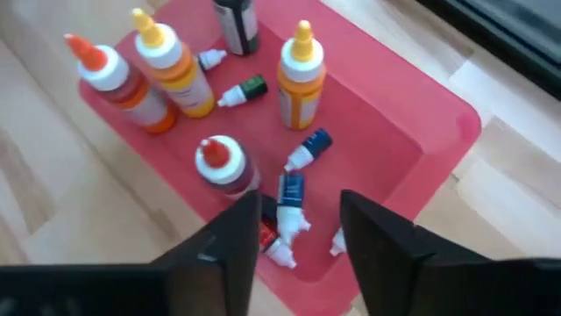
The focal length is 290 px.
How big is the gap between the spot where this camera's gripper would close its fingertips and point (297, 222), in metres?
0.130

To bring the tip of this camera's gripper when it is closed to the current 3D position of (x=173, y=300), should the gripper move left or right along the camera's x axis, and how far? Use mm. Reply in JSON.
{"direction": "left", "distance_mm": 24}

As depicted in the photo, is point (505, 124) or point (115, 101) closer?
point (115, 101)

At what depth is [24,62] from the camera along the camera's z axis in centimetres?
30.5

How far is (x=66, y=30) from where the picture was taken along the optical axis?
0.314 meters

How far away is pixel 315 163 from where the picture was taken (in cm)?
26.2

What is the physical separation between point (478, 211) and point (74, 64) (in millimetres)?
421

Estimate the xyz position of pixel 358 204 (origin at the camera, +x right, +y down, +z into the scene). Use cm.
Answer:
(2.5, 1.5, 9.0)

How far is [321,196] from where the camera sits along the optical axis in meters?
0.254

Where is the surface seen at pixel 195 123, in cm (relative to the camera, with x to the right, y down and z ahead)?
(-8.1, -3.3, 27.8)

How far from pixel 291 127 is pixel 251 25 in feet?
0.328

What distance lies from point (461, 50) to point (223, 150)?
0.271 metres

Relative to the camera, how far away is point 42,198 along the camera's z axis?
264 mm

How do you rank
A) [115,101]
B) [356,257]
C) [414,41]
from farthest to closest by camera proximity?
[414,41], [115,101], [356,257]

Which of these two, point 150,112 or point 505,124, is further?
point 505,124

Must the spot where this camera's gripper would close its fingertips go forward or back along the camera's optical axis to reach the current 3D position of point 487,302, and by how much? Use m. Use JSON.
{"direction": "back", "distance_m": 0.067}

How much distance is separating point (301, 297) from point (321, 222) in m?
0.063

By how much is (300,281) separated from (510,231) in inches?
7.22

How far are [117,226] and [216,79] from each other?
0.166 meters

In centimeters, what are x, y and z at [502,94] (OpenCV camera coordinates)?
(21.6, -6.0, 27.3)

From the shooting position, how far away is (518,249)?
0.773 ft

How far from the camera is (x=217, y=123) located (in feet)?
0.907

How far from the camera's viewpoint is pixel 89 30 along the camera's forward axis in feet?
1.026

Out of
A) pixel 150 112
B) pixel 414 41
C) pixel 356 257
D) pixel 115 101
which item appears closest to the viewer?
pixel 356 257

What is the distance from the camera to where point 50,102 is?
291mm

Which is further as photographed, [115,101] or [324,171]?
[324,171]

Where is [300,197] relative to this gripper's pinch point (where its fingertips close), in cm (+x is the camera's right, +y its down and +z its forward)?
(0.7, 1.5, 12.9)
